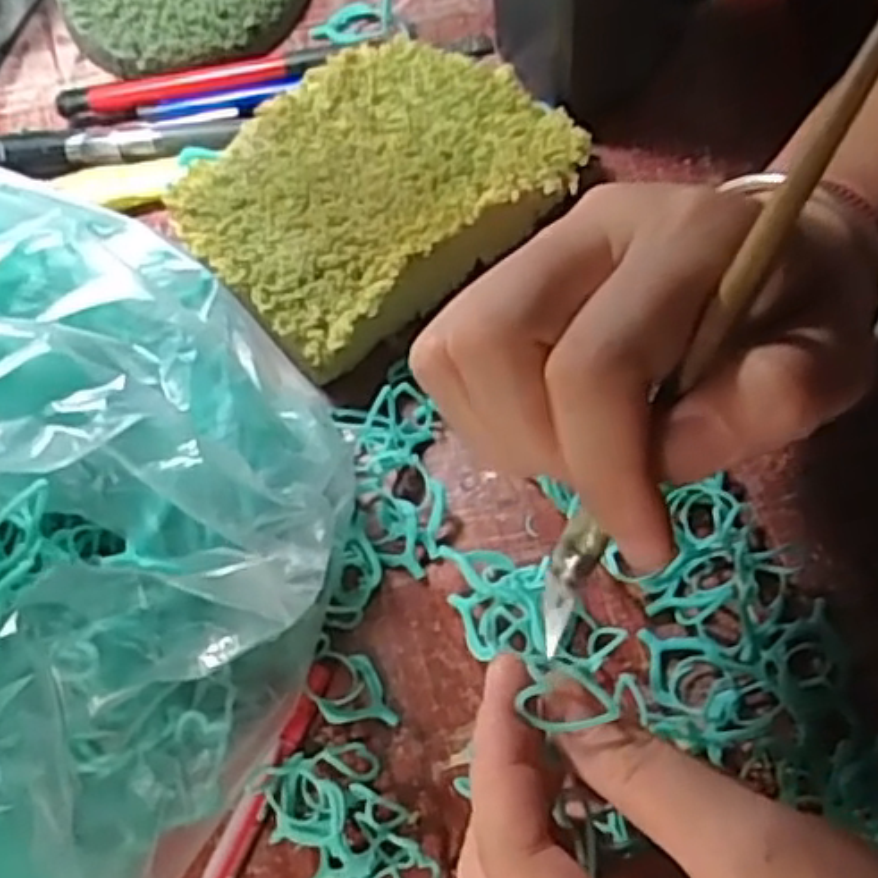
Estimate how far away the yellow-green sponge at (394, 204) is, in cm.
37.4
